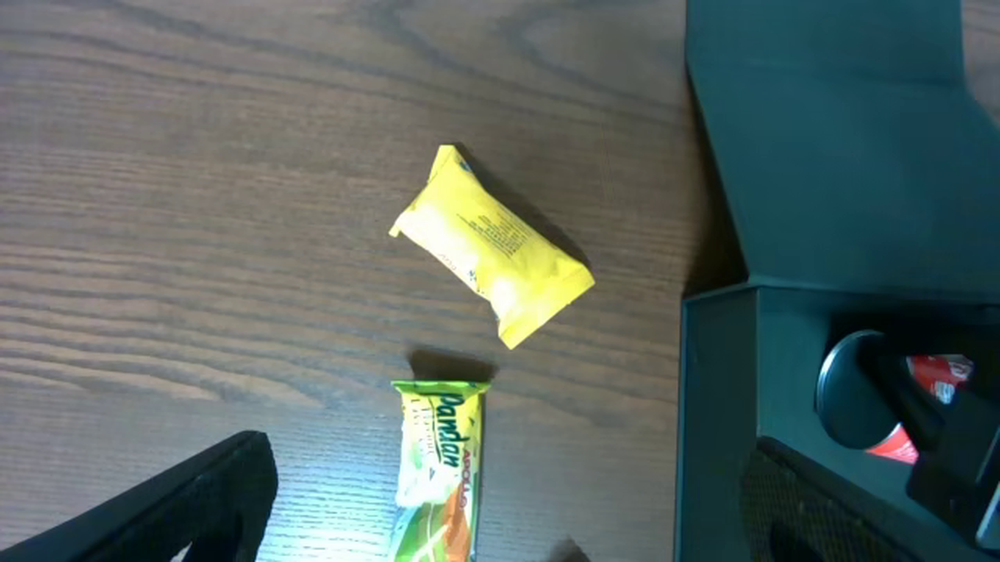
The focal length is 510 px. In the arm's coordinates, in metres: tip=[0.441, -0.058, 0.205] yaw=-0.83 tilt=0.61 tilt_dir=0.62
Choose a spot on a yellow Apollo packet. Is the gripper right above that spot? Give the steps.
Yellow Apollo packet: at (522, 273)
Where the gripper would land: (471, 392)
Gap right in the image ≈ 0.026 m
Gap up in the image ≈ 0.066 m
Image right, in the arm's axes = (cos(yaw), sin(yaw)) = (cos(-0.83), sin(-0.83)) = (0.675, -0.738)
Image up, in the arm's axes = (-sin(yaw), cos(yaw)) = (0.738, 0.675)
Move = gap right × image right + gap up × image up = 0.026 × (0.675, -0.738) + 0.066 × (0.738, 0.675) = (0.066, 0.025) m
New position = tip + move = (0.441, -0.058) + (0.066, 0.025) = (0.507, -0.033) m
Distance to move = √(0.066² + 0.025²) = 0.071 m
Lined up (within 0.02 m)? 0.071 ≥ 0.02, so no
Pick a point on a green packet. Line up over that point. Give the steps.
Green packet: at (442, 405)
Where the gripper would land: (471, 392)
Gap right in the image ≈ -0.016 m
Gap up in the image ≈ -0.007 m
Image right, in the arm's axes = (cos(yaw), sin(yaw)) = (cos(-0.83), sin(-0.83)) = (0.675, -0.738)
Image up, in the arm's axes = (-sin(yaw), cos(yaw)) = (0.738, 0.675)
Move = gap right × image right + gap up × image up = -0.016 × (0.675, -0.738) + (-0.007) × (0.738, 0.675) = (-0.016, 0.007) m
New position = tip + move = (0.441, -0.058) + (-0.016, 0.007) = (0.425, -0.051) m
Distance to move = √((-0.016)² + 0.007²) = 0.017 m
Already lined up (within 0.02 m)? 0.017 < 0.02, so yes
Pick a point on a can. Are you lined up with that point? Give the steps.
Can: at (863, 426)
Where the gripper would land: (471, 392)
Gap right in the image ≈ 0.187 m
Gap up in the image ≈ -0.013 m
Image right, in the arm's axes = (cos(yaw), sin(yaw)) = (cos(-0.83), sin(-0.83)) = (0.675, -0.738)
Image up, in the arm's axes = (-sin(yaw), cos(yaw)) = (0.738, 0.675)
Move = gap right × image right + gap up × image up = 0.187 × (0.675, -0.738) + (-0.013) × (0.738, 0.675) = (0.117, -0.147) m
New position = tip + move = (0.441, -0.058) + (0.117, -0.147) = (0.558, -0.205) m
Distance to move = √(0.117² + (-0.147)²) = 0.188 m
Lined up (within 0.02 m)? 0.188 ≥ 0.02, so no
